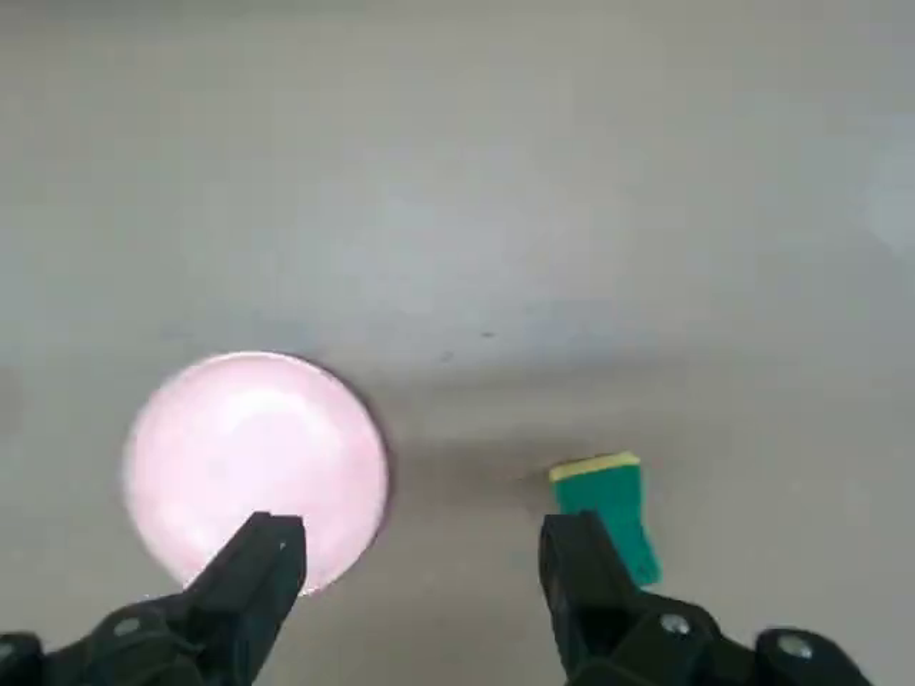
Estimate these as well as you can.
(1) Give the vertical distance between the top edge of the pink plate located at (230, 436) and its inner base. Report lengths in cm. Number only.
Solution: 1.9
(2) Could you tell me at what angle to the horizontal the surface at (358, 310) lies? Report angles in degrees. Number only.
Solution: 0
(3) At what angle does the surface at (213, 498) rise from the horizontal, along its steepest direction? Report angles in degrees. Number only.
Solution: 3
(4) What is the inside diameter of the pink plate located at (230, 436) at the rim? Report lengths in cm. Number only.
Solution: 19.1
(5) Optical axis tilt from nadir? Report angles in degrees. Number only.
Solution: 3
